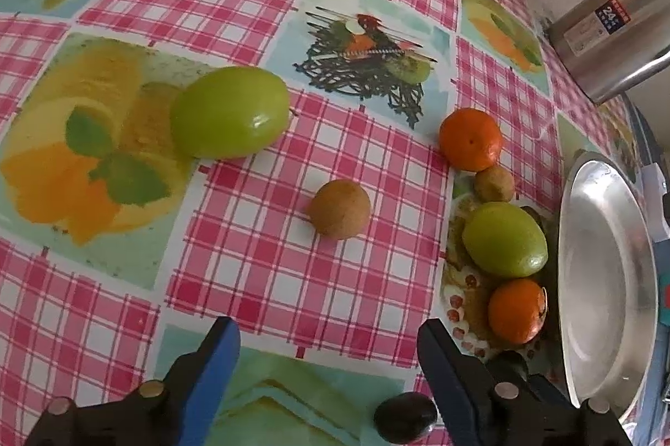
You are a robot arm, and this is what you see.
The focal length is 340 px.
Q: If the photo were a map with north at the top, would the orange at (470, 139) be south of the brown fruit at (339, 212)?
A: no
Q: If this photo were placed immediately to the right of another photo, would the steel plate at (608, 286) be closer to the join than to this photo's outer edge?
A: no
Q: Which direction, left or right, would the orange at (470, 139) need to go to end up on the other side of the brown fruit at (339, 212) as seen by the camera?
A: left
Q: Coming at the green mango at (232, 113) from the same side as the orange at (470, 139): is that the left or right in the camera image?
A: right
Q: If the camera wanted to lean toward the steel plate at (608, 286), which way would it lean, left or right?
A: right
